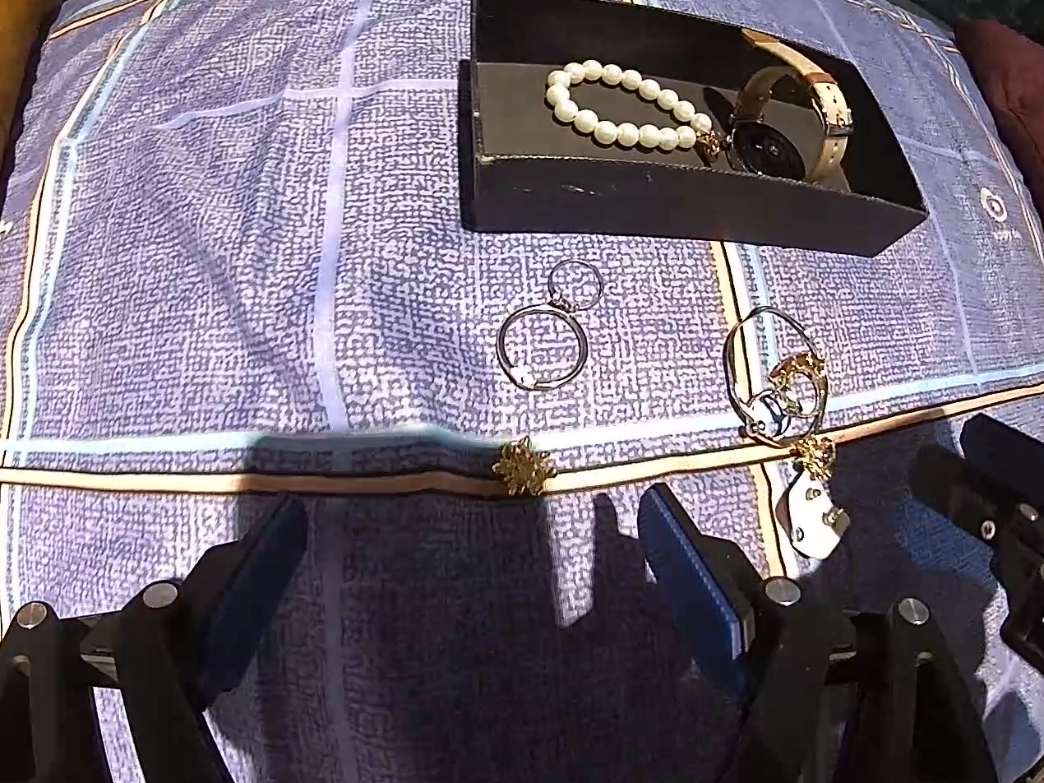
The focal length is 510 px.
### Point to the black box, then give the depth in cm.
[639, 196], 15.5 centimetres

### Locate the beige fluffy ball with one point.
Beige fluffy ball not visible.

### Find the white tag and give the pixel.
[808, 517]

### Give a pixel on the blue checked bedcover, and its distance along the optical axis in cm.
[227, 213], 17.3 centimetres

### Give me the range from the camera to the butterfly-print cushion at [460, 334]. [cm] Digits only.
Not visible.

